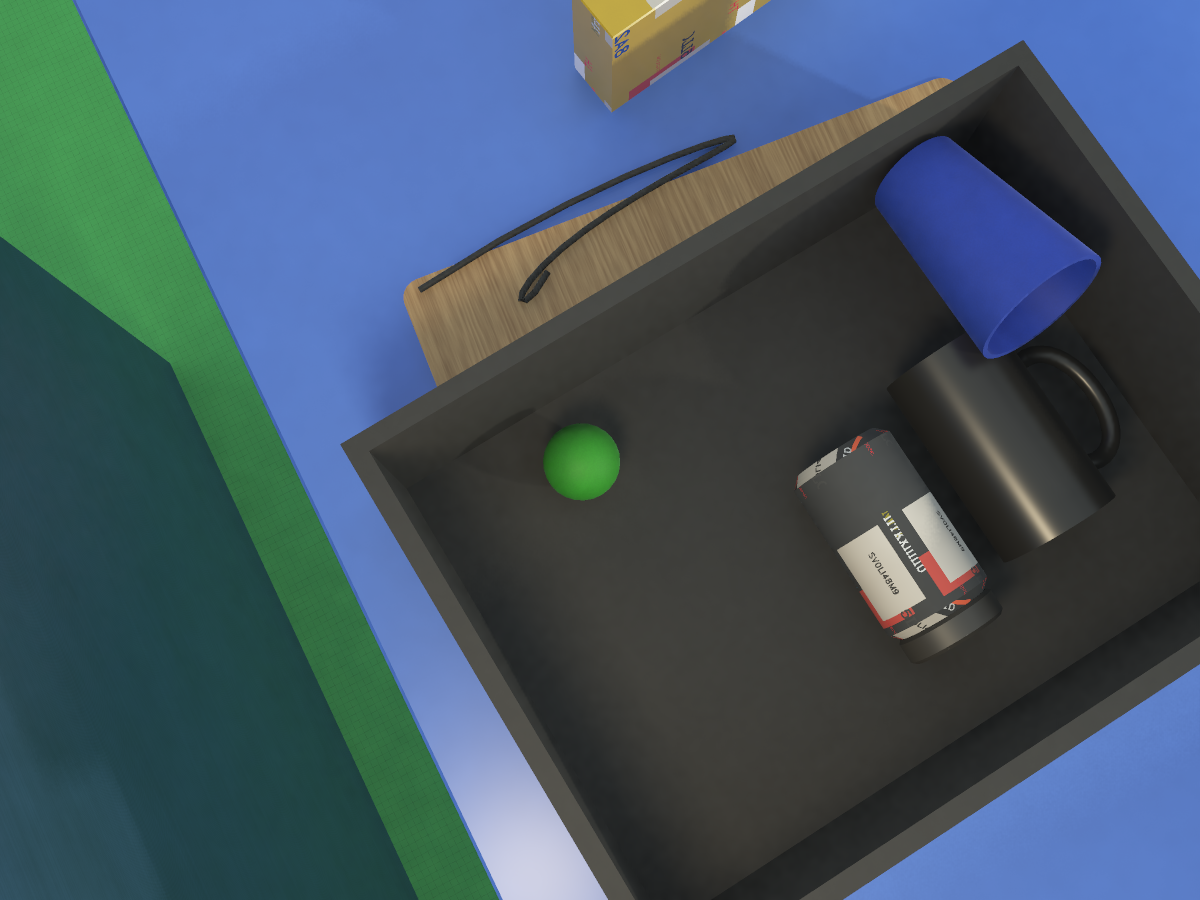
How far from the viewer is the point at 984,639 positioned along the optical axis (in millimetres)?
703

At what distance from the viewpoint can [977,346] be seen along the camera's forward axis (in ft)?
2.116

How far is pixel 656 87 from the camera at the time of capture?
76.9 centimetres

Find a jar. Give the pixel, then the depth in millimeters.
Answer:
(897,545), 652 millimeters

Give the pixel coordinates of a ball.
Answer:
(581, 461)

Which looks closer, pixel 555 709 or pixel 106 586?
pixel 555 709

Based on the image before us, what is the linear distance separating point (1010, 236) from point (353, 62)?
40.7 cm

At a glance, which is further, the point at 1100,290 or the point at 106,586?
the point at 106,586

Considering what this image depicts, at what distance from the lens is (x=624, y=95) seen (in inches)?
29.75

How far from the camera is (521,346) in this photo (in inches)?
24.15

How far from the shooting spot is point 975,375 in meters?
0.661

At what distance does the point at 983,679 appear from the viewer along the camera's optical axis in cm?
69.9

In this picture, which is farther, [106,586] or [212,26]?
[106,586]

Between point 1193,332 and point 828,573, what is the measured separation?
0.226 m

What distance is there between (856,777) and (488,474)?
0.867ft

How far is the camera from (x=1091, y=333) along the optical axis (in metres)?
0.722

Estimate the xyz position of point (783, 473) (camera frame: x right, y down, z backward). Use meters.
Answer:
(0.105, 0.013, -0.720)

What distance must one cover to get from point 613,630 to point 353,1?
0.418 meters

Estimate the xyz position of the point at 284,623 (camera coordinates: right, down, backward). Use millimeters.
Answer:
(-380, 209, -1518)
